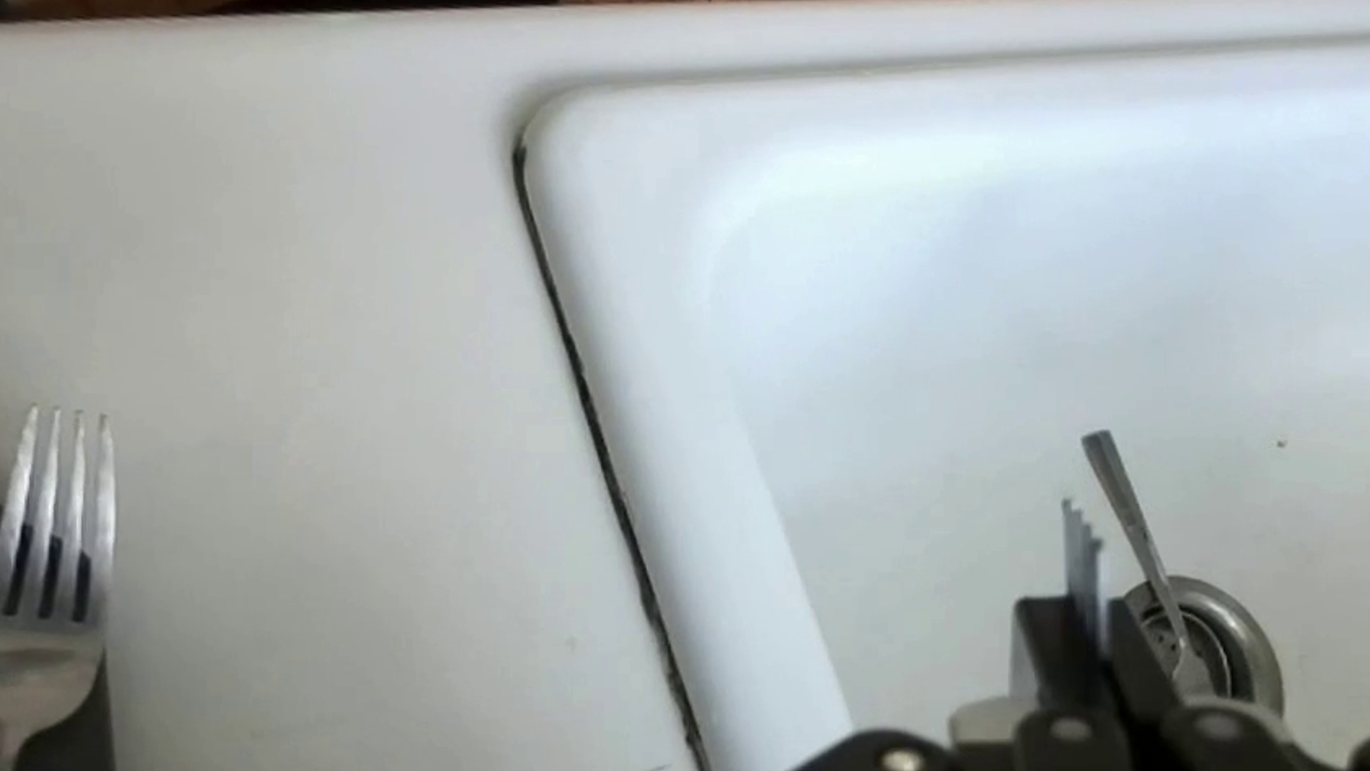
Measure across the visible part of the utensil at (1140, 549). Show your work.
True size ≈ 13.3 cm
Opposite edges: (1094, 432), (1185, 662)
Size in the image = √((1185 − 1094)² + (662 − 432)²) = 247 px
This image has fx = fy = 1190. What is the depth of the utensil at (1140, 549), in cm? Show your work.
Depth = focal length × true size / size in the image = 1190 × 13.3 / 247 = 64.1 cm
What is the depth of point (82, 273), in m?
0.326
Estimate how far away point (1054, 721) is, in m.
0.130
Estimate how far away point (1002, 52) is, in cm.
47.3
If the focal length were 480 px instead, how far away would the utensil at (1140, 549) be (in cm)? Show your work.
Depth = focal length × true size / size in the image = 480 × 13.3 / 247 = 25.8 cm
